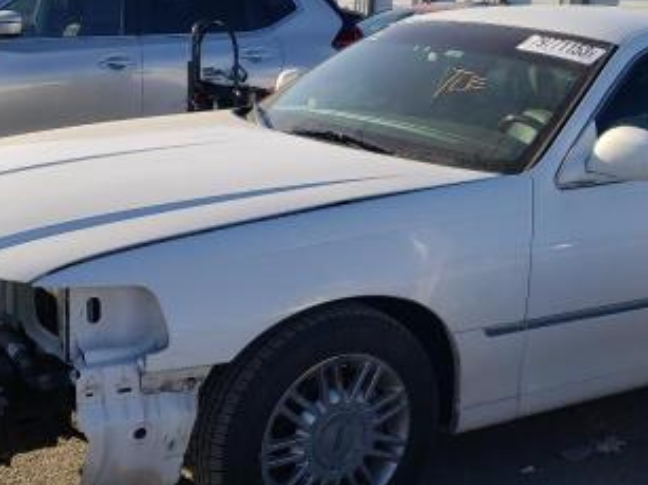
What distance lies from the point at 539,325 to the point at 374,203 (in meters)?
0.77

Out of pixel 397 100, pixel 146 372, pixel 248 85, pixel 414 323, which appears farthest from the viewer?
pixel 248 85

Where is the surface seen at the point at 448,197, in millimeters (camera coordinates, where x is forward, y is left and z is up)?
(3399, -391, 142)

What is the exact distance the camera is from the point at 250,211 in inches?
123

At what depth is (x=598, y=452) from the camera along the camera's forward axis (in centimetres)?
425

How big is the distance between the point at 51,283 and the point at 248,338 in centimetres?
54

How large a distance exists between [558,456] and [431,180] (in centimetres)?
138

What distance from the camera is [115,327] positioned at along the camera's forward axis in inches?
114

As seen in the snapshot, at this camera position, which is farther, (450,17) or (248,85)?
(248,85)

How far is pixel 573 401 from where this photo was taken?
3.87 metres

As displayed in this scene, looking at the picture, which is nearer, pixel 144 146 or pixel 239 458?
pixel 239 458

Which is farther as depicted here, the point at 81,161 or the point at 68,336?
the point at 81,161

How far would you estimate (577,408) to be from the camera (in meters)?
4.68

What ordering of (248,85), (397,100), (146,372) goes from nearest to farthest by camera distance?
(146,372) → (397,100) → (248,85)

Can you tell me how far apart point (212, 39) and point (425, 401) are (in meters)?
4.99

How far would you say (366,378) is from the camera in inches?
130

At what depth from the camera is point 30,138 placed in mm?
4261

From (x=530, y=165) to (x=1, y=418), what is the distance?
183 cm

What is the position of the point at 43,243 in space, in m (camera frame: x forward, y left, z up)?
(2.97, 0.75, 0.00)

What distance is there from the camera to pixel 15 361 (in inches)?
119

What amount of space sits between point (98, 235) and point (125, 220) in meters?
0.12

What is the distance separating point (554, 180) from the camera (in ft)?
11.8

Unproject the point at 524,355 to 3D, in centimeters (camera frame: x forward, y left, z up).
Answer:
(361, -67, -38)
